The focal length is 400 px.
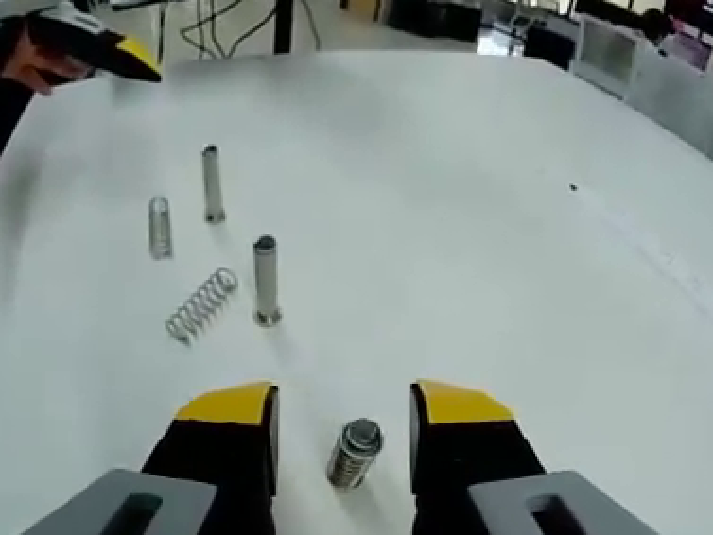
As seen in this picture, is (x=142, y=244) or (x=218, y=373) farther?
(x=142, y=244)

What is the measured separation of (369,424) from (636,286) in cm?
29.2

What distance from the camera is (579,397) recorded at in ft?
0.693

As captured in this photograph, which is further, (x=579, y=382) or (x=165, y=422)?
(x=579, y=382)

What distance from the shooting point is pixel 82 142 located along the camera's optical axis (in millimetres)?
339

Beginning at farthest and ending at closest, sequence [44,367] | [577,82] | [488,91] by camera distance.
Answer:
[577,82]
[488,91]
[44,367]

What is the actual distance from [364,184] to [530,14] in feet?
18.272

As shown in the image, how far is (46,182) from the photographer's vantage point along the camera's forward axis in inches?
11.12

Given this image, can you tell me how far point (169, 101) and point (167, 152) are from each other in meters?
0.139

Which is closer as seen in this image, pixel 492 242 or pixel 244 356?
pixel 244 356

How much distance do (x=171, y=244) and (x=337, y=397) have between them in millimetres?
153

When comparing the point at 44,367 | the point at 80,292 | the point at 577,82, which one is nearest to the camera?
the point at 44,367

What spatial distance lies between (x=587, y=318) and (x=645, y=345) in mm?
59

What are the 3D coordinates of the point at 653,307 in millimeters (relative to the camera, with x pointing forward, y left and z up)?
(275, -254, -44)

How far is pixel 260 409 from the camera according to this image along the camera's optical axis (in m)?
0.094

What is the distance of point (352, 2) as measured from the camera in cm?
436.9

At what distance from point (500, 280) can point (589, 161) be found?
32.0 cm

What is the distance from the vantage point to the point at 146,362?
0.192 m

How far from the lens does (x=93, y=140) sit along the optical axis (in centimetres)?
34.3

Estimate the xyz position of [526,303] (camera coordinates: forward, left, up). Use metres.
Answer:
(0.264, -0.119, -0.028)

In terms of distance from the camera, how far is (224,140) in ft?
1.212

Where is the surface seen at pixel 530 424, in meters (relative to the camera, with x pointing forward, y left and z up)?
(0.197, -0.097, -0.090)

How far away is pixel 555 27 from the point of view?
390.7 cm
